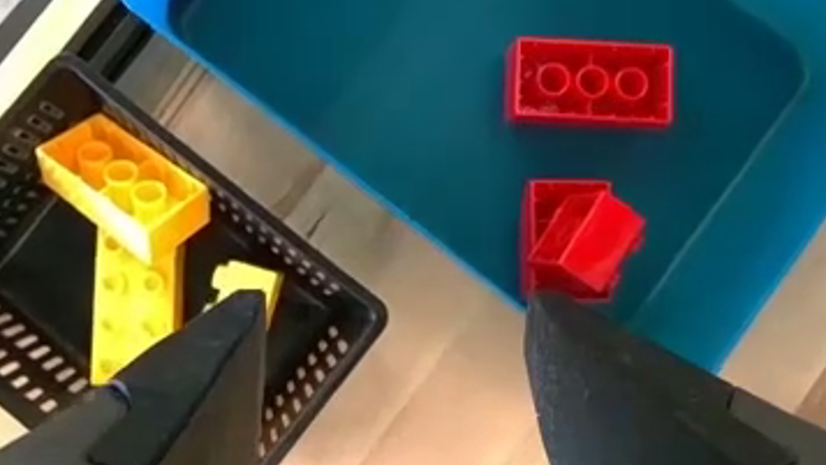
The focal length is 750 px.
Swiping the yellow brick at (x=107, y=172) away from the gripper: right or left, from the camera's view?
Left
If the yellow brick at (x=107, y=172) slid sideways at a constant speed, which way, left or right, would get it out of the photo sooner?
Left
